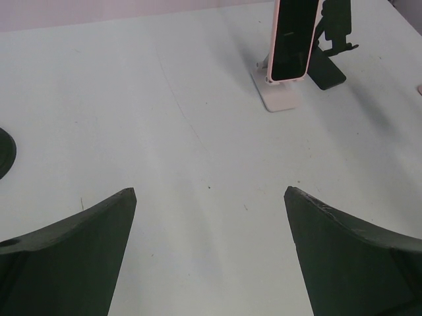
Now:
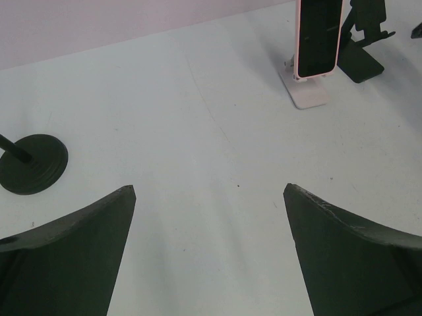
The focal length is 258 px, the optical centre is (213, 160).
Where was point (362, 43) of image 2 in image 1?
[329, 53]
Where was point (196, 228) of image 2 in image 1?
[165, 232]
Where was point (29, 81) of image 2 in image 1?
out of view
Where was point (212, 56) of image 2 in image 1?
[184, 50]
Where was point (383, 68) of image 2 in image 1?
[345, 78]
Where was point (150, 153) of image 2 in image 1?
[115, 150]
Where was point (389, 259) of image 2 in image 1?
on the gripper
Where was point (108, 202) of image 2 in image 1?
on the gripper
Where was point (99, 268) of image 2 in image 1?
on the gripper
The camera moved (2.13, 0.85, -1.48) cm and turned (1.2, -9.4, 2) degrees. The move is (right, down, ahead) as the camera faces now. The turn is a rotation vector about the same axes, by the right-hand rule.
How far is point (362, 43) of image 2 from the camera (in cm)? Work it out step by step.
Same point in image 1: (329, 53)
Lens distortion: small
Corrected for the turn = (329, 53) rotated by (-1.2, 9.4, -2) degrees = (379, 45)
Shift in x = 379 - 362 = 17 px
Pixels from centre = 379 - 213 = 166 px
Depth = (focal length * move right - pixels from centre * move ahead) / shift = (258 * 2.13 - 166 * (-1.48)) / 17 = (549.54 - (-245.68)) / 17 = 795.22 / 17 = 46.8 cm
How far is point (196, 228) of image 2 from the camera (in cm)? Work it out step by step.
Same point in image 1: (165, 232)
Lens distortion: small
Corrected for the turn = (165, 232) rotated by (-1.2, 9.4, -2) degrees = (210, 238)
Shift in x = 210 - 196 = 14 px
Pixels from centre = 210 - 213 = -3 px
Depth = (focal length * move right - pixels from centre * move ahead) / shift = (258 * 2.13 - (-3) * (-1.48)) / 14 = (549.54 - 4.44) / 14 = 545.1 / 14 = 38.9 cm
